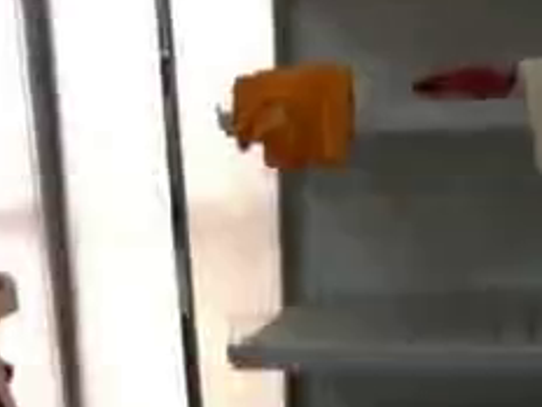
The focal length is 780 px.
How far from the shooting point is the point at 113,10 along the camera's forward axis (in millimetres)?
1985

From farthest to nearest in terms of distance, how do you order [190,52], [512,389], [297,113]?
[190,52]
[512,389]
[297,113]

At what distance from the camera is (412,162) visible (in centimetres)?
150.1

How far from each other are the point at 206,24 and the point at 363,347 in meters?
0.974

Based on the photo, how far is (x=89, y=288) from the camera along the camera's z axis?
206.4cm

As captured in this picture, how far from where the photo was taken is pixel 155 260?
6.514 ft

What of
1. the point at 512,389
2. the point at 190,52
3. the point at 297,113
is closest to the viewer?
the point at 297,113

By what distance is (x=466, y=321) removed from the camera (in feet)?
4.131

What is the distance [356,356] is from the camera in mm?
1172

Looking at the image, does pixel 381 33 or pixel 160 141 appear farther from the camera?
pixel 160 141

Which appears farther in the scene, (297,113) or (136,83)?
(136,83)

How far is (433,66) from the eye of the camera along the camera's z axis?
151.7cm

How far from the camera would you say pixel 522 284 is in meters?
1.450

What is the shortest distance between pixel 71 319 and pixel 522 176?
1224 millimetres

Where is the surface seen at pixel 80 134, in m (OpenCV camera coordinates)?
(-0.452, -0.163, 2.041)

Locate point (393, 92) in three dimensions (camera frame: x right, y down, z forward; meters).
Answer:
(0.209, -0.186, 1.311)

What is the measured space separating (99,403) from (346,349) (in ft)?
3.616

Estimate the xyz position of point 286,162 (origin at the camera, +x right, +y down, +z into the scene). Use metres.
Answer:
(0.027, -0.060, 1.202)

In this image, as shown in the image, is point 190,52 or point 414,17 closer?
point 414,17

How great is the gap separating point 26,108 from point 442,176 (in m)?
1.129

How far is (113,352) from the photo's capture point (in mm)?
2056

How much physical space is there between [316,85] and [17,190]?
1212 millimetres

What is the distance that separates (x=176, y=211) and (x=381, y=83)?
463 mm
